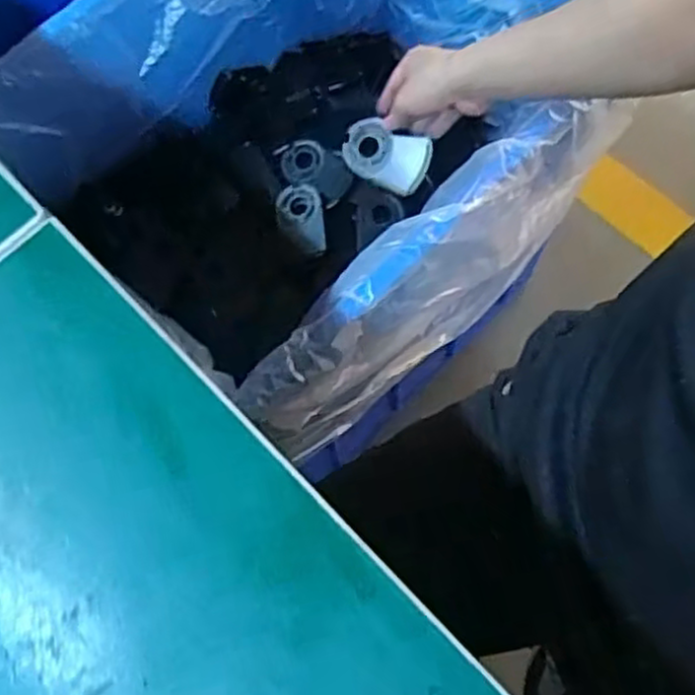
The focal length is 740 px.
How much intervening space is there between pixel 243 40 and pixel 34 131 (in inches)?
10.79

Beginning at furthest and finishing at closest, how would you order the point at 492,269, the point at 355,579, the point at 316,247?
the point at 316,247 → the point at 492,269 → the point at 355,579

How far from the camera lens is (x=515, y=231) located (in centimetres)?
71.5

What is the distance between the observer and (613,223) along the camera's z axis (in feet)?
4.292

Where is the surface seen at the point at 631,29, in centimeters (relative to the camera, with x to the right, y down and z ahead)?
(18.1, -20.4, 46.8)

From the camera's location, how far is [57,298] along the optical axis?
0.280 m

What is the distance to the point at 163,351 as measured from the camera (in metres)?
0.272

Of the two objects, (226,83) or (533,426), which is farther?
(226,83)

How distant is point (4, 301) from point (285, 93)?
0.710 m

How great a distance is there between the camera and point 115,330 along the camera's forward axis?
0.904 ft

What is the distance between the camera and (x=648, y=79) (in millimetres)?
498

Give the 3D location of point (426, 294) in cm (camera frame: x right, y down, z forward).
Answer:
(7.1, -4.8, 66.1)

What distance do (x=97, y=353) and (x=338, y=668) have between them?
140 millimetres

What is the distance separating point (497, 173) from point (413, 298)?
12.7 cm

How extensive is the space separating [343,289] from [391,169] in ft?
0.655

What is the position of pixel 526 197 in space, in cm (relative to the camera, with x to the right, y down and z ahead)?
(16.5, -13.8, 67.8)

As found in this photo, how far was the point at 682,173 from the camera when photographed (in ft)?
3.274

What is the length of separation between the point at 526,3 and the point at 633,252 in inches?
27.29

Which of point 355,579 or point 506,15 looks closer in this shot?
point 355,579

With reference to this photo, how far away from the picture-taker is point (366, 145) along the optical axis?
742mm

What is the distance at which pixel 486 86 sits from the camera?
60.1 centimetres

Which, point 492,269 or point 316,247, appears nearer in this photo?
point 492,269

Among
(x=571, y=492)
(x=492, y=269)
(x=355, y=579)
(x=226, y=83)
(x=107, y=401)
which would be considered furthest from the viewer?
(x=226, y=83)
